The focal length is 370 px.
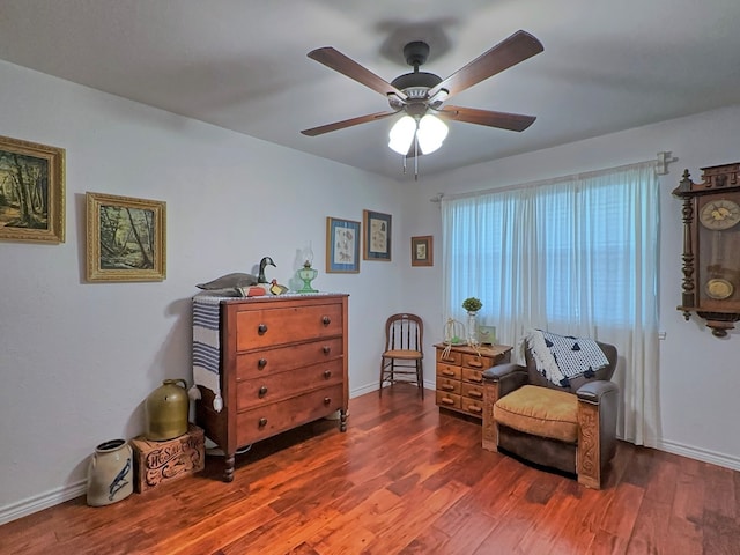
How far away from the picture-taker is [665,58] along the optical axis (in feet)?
6.40

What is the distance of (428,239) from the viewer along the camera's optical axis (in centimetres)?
438

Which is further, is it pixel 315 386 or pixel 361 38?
pixel 315 386

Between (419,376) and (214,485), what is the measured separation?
7.80 feet

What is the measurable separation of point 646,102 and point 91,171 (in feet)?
11.8

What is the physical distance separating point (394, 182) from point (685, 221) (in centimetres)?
280

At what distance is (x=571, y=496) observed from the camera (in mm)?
2240

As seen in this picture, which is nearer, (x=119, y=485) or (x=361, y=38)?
(x=361, y=38)

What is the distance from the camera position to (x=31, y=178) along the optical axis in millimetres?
2109

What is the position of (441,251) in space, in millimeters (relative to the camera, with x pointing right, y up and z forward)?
(812, 297, 4258)

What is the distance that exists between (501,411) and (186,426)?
2.19 meters

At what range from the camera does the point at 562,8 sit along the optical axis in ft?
5.22

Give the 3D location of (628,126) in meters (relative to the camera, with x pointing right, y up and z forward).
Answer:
(2.01, 1.17, 2.90)

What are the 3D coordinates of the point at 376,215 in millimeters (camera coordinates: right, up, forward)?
(73, 709, 4277)

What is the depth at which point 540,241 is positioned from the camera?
3414 mm

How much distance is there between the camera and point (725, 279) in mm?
2543

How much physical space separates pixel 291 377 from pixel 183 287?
3.39 feet

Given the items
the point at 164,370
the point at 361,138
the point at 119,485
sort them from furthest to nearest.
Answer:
the point at 361,138 → the point at 164,370 → the point at 119,485

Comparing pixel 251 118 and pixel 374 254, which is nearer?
pixel 251 118

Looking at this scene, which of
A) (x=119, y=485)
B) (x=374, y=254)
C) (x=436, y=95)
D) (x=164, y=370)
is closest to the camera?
(x=436, y=95)

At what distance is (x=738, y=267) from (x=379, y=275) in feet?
9.84

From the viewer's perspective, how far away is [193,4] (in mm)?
1569

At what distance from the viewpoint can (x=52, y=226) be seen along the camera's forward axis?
7.13 feet
